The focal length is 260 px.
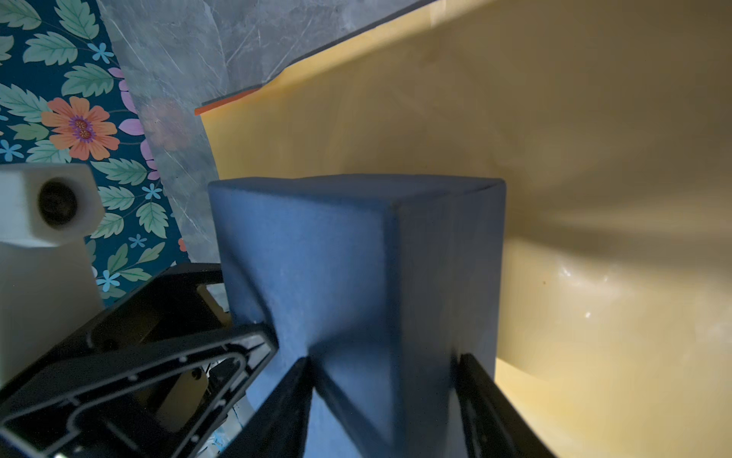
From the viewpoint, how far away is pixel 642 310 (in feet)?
0.35

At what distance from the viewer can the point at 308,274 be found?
8.0cm

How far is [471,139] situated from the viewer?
12.7cm

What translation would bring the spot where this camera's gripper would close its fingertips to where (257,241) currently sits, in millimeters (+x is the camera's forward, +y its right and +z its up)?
(7, -49, 43)

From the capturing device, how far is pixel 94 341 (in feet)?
0.38

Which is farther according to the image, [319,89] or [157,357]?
[319,89]

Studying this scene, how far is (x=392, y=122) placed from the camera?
0.15 metres

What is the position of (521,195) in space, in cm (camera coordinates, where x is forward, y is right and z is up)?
(12.2, 6.5, 1.2)

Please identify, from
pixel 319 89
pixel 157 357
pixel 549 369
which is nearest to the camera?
pixel 157 357

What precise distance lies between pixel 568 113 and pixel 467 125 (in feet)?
0.13

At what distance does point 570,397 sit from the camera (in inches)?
5.34

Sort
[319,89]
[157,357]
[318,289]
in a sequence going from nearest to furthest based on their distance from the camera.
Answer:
[318,289] < [157,357] < [319,89]

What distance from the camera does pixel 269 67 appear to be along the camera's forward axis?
0.21 meters

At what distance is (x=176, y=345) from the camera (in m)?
0.10

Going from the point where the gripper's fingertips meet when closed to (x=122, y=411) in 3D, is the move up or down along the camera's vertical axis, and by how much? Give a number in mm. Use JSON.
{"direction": "down", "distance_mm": 23}

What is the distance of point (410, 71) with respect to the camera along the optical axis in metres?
0.14

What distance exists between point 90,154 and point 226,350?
647 mm

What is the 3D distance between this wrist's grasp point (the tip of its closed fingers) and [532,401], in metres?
0.12

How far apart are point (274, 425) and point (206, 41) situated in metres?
0.32

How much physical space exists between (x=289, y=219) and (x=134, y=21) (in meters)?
0.48

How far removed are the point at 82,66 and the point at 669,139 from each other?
0.80 meters

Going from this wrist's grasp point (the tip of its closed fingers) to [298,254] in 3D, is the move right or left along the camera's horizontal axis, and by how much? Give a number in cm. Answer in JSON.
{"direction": "left", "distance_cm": 2.6}

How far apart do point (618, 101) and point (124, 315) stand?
243 mm

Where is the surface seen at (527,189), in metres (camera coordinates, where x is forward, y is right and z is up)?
(0.119, 0.067, 0.014)

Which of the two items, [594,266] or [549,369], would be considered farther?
[549,369]

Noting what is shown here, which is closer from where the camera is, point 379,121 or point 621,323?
point 621,323

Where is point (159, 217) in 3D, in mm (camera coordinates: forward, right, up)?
(575, -504, 9)
